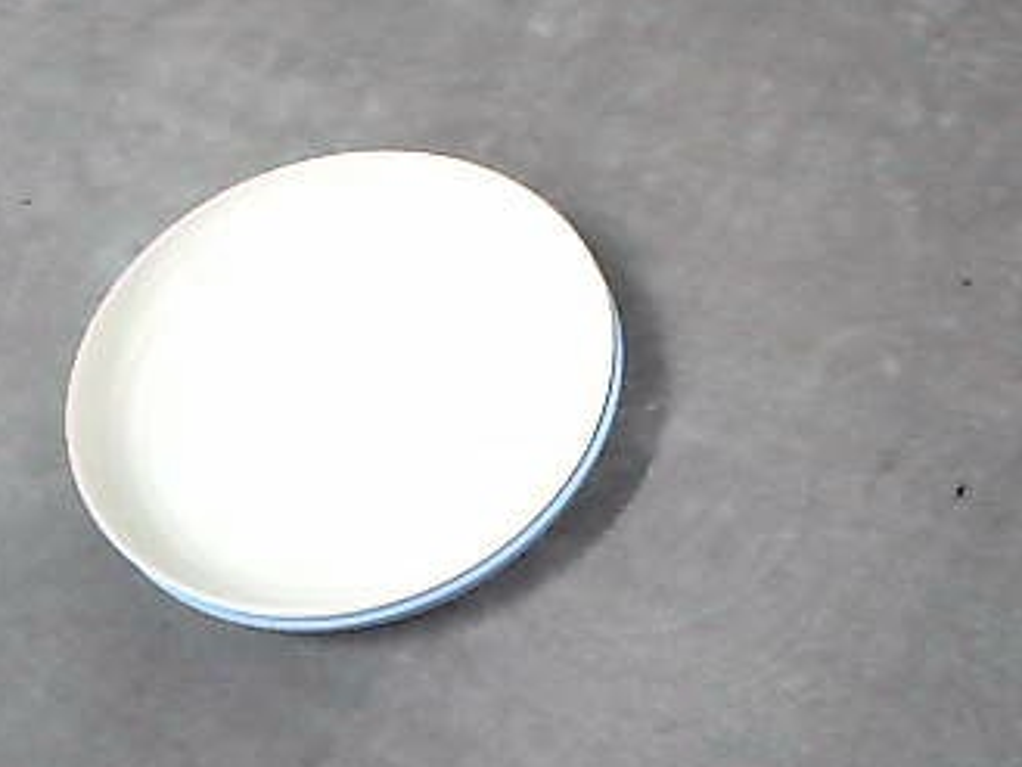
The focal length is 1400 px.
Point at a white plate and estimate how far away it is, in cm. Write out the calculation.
Position in the image: (349, 380)
Edge pixels: (84, 502), (601, 281)
Size in the image = √((601 − 84)² + (502 − 281)²) = 562 px
Actual size ≈ 20.0 cm
Distance from the camera = focal length × actual size / size in the image = 1400 × 20.0 / 562 = 49.8 cm
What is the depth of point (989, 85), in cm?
53.9
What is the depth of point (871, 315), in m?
0.496
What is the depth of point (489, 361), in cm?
51.1
